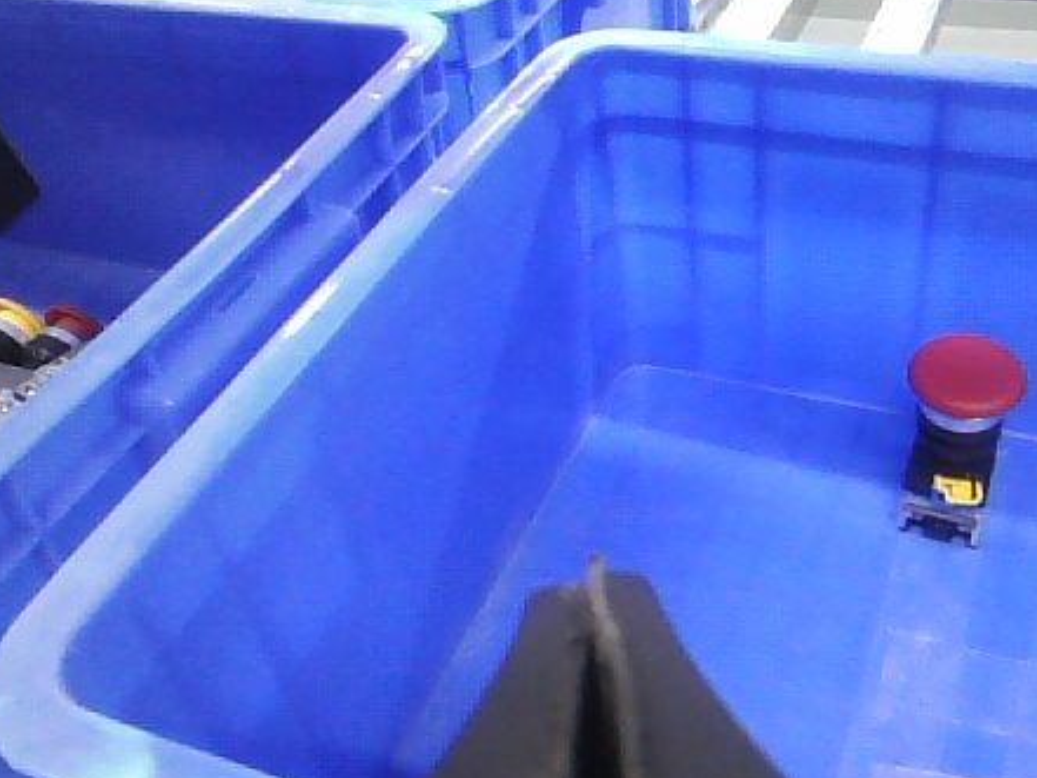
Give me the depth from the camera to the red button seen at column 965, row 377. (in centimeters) 36.8 centimeters
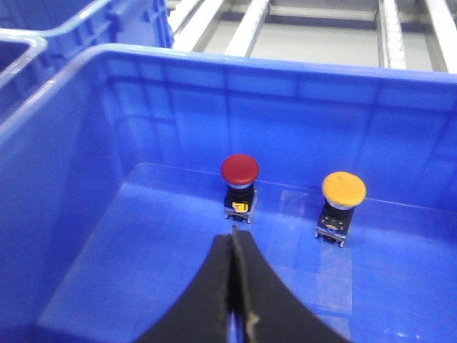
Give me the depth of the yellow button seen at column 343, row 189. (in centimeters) 29.6 centimeters
